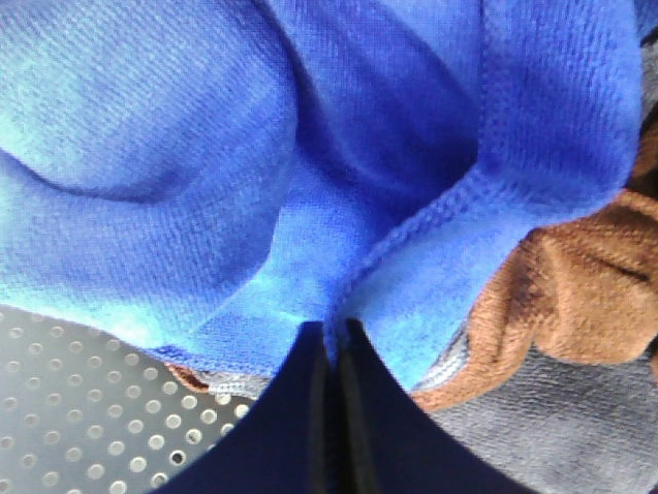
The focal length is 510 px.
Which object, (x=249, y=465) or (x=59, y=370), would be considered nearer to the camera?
(x=249, y=465)

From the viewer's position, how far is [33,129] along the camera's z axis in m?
0.104

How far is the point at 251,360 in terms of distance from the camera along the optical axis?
19.3cm

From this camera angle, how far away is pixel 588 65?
95 mm

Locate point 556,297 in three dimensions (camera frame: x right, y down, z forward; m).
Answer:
(0.068, 0.015, 0.155)

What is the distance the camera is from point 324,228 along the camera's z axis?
16.7 cm

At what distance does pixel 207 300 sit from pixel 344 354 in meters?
0.044

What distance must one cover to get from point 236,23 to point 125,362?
16.4cm

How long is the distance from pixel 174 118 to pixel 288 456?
77 millimetres

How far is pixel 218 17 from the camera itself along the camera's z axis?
0.109 m

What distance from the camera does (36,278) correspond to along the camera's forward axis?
4.55 inches

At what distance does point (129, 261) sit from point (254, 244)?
3.1 cm

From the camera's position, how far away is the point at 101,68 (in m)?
0.102

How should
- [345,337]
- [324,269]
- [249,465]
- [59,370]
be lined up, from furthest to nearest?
[59,370] → [324,269] → [345,337] → [249,465]

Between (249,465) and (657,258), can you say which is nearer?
(249,465)

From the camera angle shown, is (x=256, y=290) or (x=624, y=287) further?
(x=256, y=290)

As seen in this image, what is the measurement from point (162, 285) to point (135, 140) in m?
0.034

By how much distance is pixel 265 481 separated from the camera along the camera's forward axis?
0.062m

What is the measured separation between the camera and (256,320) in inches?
7.61

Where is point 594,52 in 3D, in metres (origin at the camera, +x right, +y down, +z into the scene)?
(0.049, -0.036, 0.093)

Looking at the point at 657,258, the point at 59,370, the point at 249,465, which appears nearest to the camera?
the point at 249,465

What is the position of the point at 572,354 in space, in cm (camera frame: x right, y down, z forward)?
(7.4, 3.3, 15.8)

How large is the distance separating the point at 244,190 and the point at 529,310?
93 millimetres
